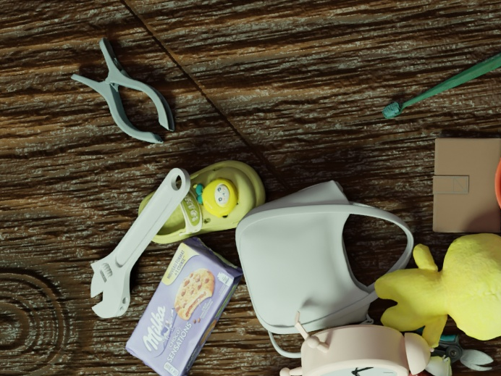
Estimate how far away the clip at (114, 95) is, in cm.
92.9
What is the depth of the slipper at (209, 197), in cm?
89.3
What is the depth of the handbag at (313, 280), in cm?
87.1
